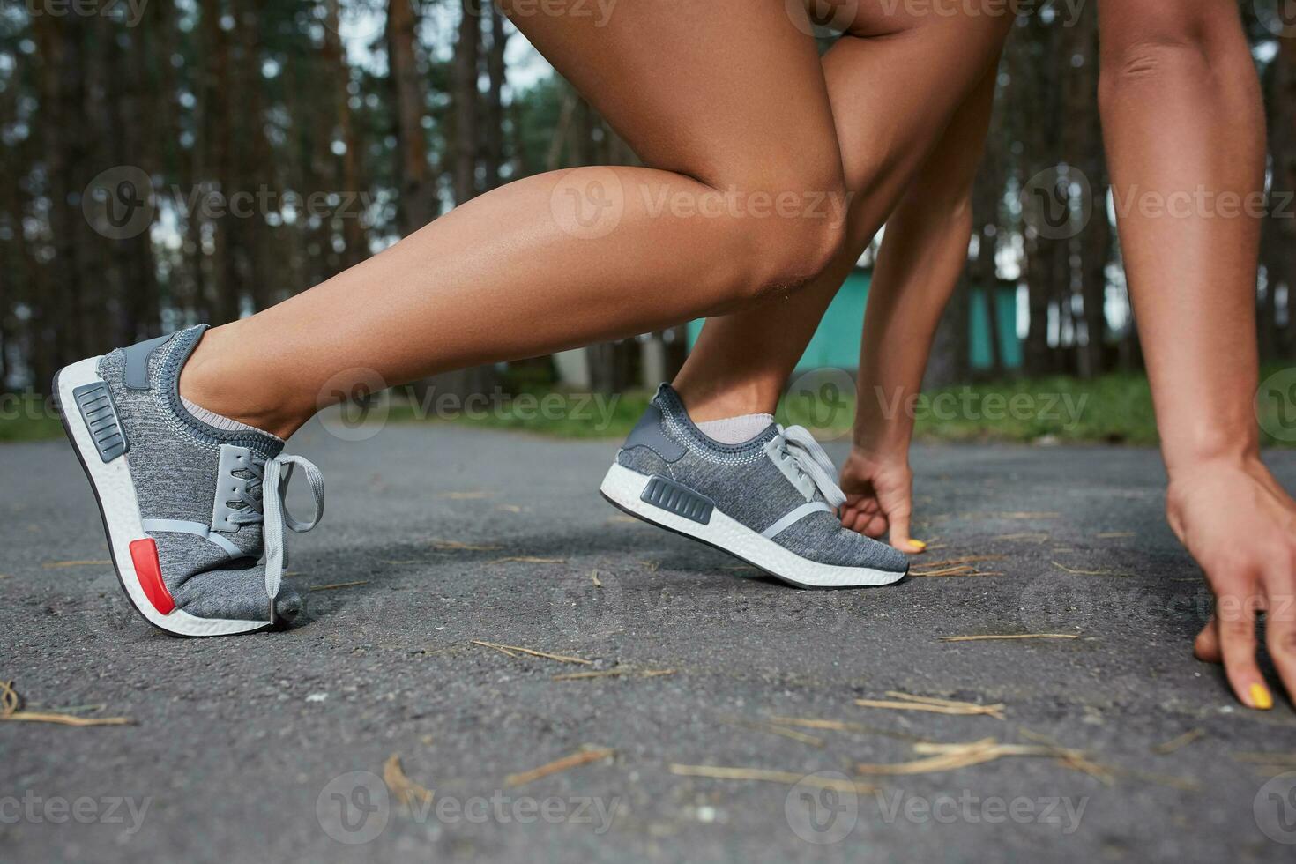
the grey running sneaker at x=182, y=494 length ... 24 cm.
the white rubber sole at x=736, y=538 len ... 27 cm.
